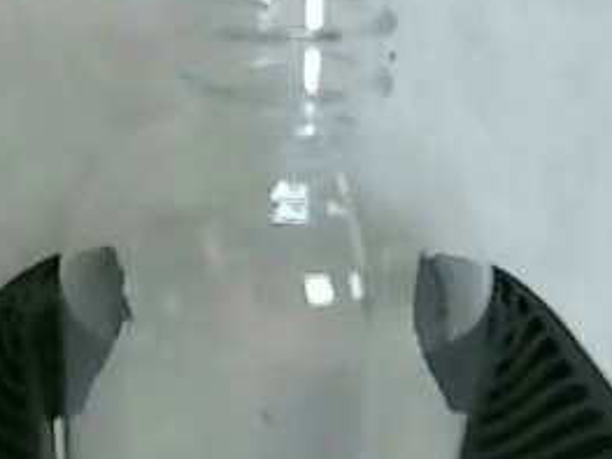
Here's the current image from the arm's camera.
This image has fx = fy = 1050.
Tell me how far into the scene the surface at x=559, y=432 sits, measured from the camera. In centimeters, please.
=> It's roughly 10.5 cm from the lens.
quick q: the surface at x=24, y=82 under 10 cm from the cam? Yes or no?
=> No
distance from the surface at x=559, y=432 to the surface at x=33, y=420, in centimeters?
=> About 5.3 cm apart.
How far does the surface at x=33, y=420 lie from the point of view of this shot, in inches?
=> 4.2 in or so.
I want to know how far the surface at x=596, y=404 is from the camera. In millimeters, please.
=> Around 109 mm.
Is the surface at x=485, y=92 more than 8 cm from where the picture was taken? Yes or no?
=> Yes
